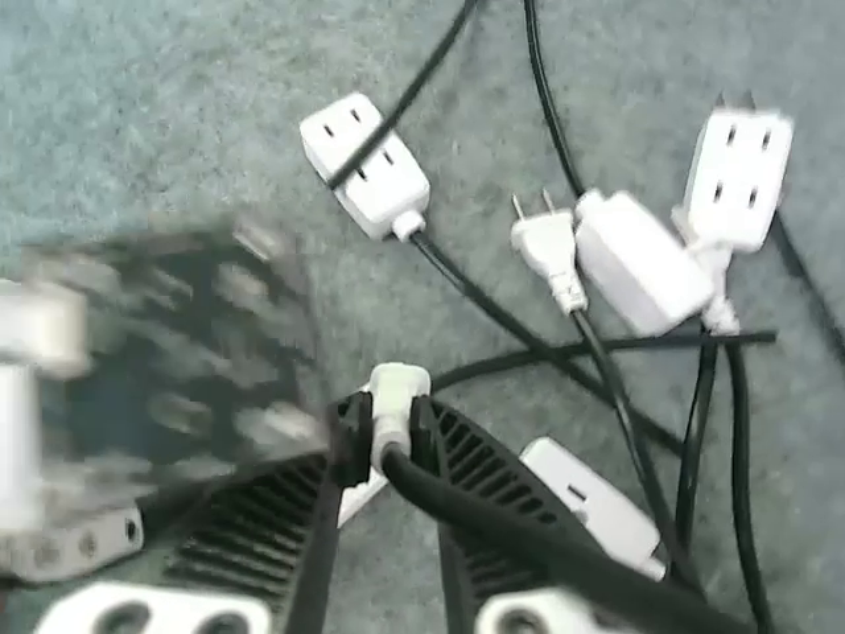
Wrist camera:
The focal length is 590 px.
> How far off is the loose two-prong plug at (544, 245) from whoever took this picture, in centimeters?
Roughly 22.0cm.
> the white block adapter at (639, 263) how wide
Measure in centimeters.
3.2cm
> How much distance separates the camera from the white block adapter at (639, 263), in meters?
Roughly 0.207m from the viewpoint.
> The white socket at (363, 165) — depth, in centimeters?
About 21.4cm.
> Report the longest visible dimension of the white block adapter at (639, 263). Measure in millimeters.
Approximately 55mm.
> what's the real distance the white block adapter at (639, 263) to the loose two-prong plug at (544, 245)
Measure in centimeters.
3.4cm
